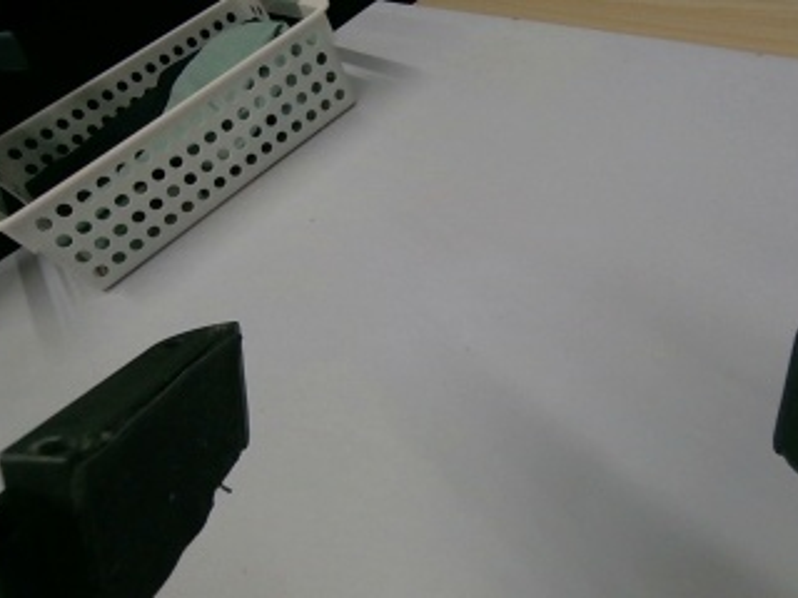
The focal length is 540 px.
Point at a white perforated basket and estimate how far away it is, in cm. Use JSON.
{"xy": [190, 135], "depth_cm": 36.1}
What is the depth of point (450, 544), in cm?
19.3
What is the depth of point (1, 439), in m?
0.311
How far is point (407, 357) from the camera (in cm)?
25.3
